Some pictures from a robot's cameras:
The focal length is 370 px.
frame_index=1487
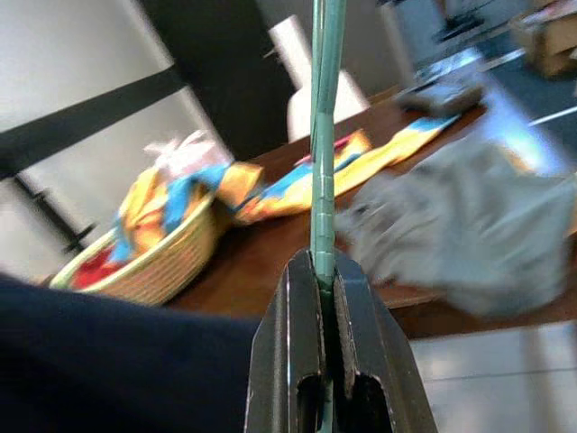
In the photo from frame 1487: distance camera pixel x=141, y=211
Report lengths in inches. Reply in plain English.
The depth at pixel x=141, y=211 is 21.5 inches.

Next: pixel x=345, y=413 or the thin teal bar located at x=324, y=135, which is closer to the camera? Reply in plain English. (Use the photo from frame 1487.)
In the depth comparison of pixel x=345, y=413 and the thin teal bar located at x=324, y=135, the closer one is pixel x=345, y=413.

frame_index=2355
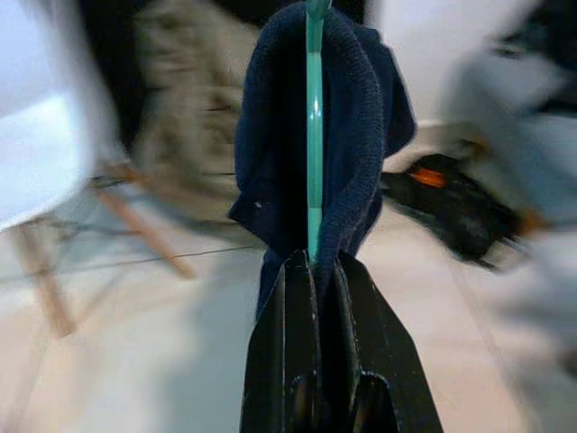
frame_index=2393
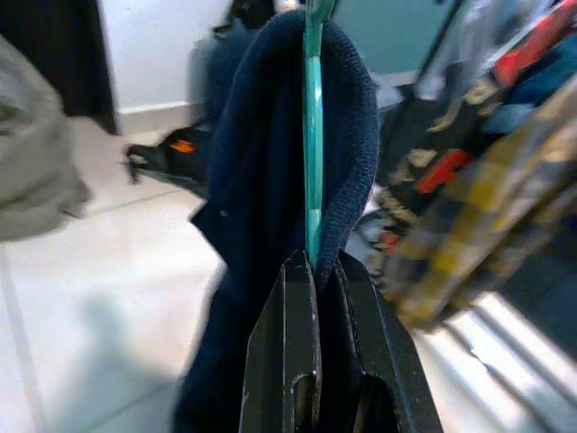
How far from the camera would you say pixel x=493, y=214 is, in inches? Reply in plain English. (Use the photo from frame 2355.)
Measured from the camera, pixel x=493, y=214 is 37.0 inches away.

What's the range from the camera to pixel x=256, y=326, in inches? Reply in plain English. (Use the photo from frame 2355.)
From the look of it, pixel x=256, y=326 is 2.9 inches from the camera.

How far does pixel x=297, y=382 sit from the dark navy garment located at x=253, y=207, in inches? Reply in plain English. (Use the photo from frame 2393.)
Measured point to point, the dark navy garment located at x=253, y=207 and pixel x=297, y=382 are 3.6 inches apart.

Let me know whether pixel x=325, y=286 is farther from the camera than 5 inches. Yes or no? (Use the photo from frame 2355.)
No.

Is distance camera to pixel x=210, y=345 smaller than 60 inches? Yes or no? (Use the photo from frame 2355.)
Yes.

